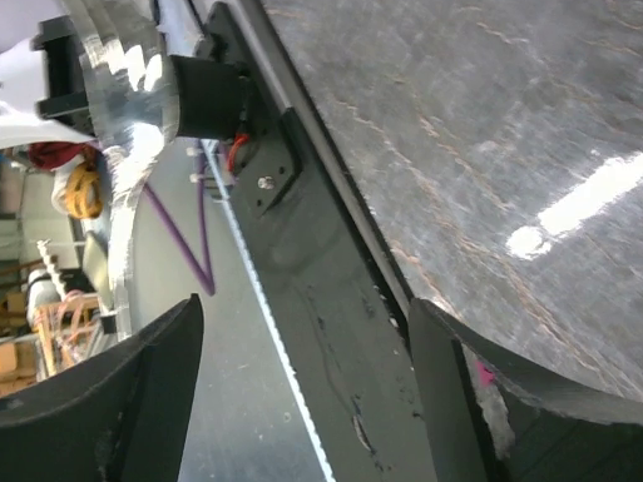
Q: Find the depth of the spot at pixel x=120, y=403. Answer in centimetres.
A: 8.5 cm
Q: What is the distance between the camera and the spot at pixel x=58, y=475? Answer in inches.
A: 2.5 in
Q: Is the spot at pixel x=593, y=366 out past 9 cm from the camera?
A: yes
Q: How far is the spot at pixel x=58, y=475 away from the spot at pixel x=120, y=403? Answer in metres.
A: 0.021 m
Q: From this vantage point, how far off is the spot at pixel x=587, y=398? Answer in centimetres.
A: 7.6 cm
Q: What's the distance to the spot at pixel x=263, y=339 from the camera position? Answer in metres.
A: 0.414 m
